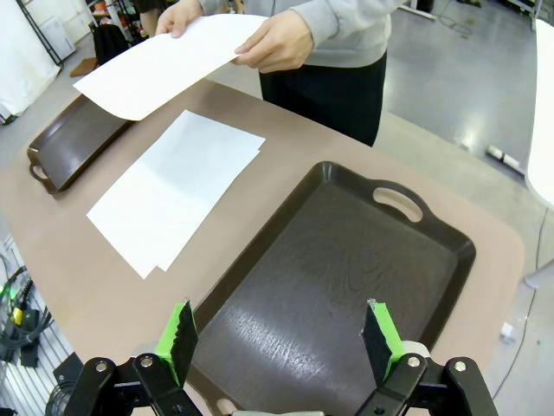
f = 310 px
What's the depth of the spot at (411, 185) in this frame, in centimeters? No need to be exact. 49 cm.
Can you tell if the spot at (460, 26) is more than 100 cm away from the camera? Yep.
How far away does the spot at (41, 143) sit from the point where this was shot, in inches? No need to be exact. 26 in.
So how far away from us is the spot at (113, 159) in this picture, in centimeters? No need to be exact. 60 cm.
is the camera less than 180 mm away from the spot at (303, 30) Nope.
